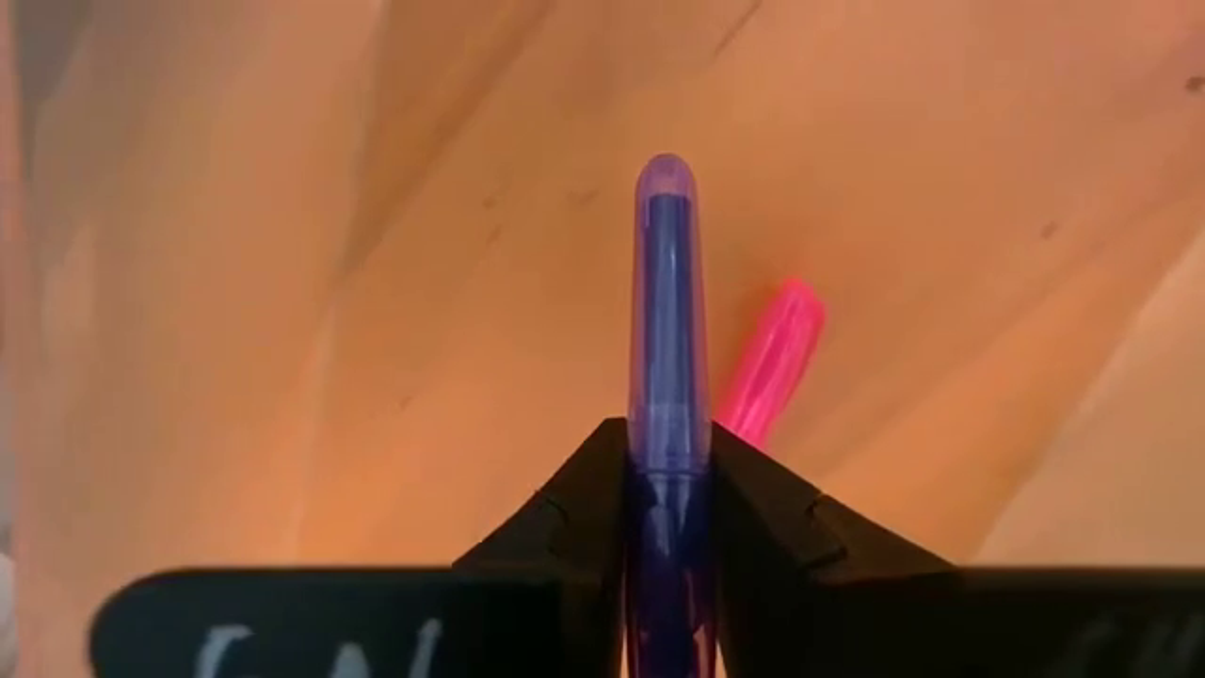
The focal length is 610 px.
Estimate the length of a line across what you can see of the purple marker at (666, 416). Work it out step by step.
True size ≈ 1.2 cm
Edge pixels: (629, 416), (708, 416)
Apparent size = 708 - 629 = 79 px
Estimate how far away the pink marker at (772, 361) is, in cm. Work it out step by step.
True size ≈ 1.4 cm
Edge pixels: (745, 346), (800, 376)
Apparent size = √((800 - 745)² + (376 - 346)²) = 63 px
Distance from the camera = focal length · true size / apparent size = 610 · 1.4 / 63 = 13.6 cm
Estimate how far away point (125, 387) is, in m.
0.141
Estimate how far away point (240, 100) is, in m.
0.117
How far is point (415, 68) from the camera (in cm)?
11.5
